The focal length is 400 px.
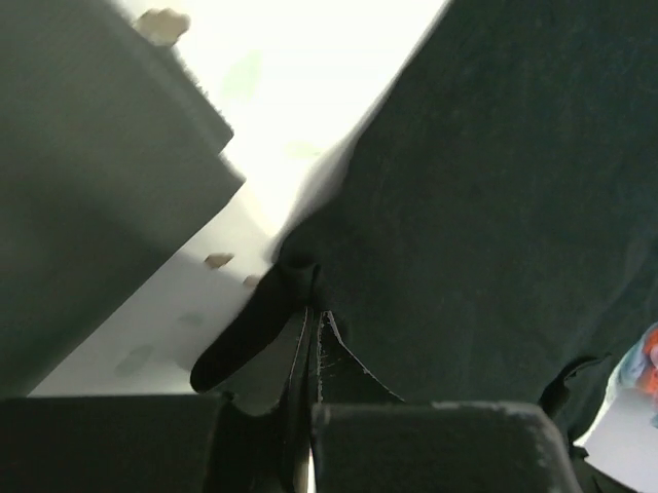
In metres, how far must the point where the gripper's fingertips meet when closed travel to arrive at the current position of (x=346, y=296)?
0.03

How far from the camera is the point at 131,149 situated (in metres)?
0.07

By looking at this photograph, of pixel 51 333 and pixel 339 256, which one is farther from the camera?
pixel 339 256

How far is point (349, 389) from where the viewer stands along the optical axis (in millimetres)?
77

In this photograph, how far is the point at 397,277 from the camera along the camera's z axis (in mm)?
184

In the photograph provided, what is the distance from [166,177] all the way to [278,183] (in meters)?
0.05

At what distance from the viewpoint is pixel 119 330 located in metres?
0.11

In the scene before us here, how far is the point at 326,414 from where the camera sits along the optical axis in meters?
0.03

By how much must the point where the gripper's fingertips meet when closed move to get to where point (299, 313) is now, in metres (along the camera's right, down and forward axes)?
(-0.004, -0.003, -0.013)

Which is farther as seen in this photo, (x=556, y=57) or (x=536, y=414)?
(x=556, y=57)

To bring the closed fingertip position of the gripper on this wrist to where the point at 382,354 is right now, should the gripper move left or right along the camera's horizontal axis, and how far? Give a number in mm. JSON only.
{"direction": "right", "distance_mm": 32}

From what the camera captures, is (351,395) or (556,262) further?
(556,262)

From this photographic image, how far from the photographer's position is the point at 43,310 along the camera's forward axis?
0.245 ft

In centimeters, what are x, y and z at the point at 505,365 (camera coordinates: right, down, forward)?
(12.6, 8.6, 29.7)

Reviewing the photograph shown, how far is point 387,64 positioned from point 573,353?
34.7 centimetres

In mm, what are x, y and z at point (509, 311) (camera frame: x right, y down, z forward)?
(118, 42, 270)

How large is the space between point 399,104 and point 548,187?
14.1 centimetres

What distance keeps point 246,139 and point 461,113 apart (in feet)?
0.32

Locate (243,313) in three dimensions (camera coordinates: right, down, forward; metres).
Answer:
(-0.032, 0.022, 0.138)

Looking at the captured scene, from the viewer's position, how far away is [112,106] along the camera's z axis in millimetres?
68

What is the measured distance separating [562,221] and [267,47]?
0.23 meters

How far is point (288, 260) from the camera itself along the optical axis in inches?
5.50

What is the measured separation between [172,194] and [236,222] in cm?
3.9

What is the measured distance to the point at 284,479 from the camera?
6.1cm

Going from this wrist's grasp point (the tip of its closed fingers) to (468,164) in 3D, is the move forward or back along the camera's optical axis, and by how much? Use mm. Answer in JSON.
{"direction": "forward", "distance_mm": 36}

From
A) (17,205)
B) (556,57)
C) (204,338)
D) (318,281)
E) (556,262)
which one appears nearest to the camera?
(17,205)

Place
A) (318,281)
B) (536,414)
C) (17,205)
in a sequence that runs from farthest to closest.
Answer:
1. (318,281)
2. (17,205)
3. (536,414)
